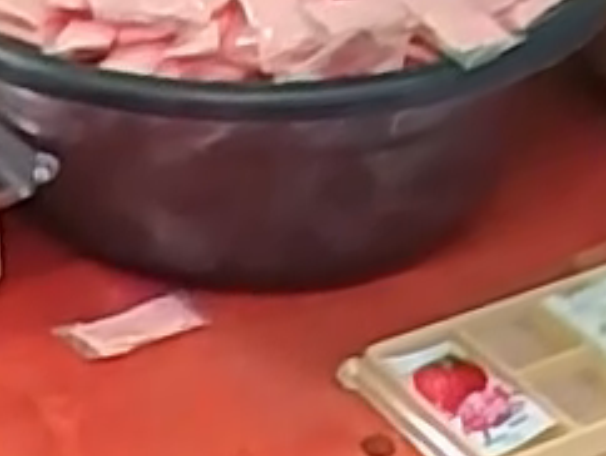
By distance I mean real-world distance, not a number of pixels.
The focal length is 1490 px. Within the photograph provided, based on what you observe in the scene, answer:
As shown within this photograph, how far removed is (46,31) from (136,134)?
0.05 metres

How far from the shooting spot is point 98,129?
49.3 centimetres

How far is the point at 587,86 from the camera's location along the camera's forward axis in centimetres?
63.7

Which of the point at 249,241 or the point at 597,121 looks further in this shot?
the point at 597,121

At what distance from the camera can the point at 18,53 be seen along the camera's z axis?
48.9 centimetres

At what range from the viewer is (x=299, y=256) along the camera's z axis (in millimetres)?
519

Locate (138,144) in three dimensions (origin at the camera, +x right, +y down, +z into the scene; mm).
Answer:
(-54, -28, 494)

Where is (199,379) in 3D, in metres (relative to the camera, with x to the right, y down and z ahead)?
(-0.035, 0.051, 0.499)

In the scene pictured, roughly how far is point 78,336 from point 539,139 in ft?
0.70

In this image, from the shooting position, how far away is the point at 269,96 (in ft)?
1.54

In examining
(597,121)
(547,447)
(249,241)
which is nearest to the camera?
(547,447)

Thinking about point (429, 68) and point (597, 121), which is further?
point (597, 121)

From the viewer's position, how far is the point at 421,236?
0.55 metres

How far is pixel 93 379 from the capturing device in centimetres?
49.7

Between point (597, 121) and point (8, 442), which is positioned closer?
point (8, 442)

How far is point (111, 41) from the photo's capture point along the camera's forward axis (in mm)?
503

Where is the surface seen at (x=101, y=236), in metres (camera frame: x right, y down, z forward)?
(-0.072, 0.003, 0.530)

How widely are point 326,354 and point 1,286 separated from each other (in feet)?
0.39

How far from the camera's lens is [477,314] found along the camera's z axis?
0.53 m

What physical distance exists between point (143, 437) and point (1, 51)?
0.438 feet

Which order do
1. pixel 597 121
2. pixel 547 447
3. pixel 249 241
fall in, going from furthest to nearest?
pixel 597 121 → pixel 249 241 → pixel 547 447

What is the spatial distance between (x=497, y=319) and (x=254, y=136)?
112mm
